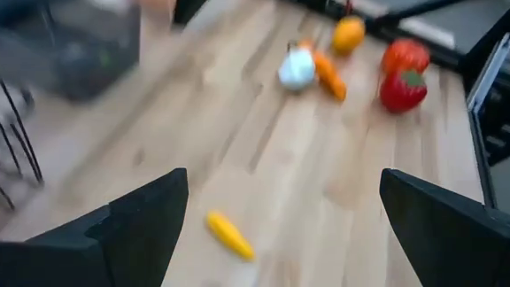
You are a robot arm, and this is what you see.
Measured from the camera, the closer of the orange fruit at (347,37) and the red fruit at (404,87) is the red fruit.
Width-wise, the orange fruit at (347,37) comes in at 5.5 cm.
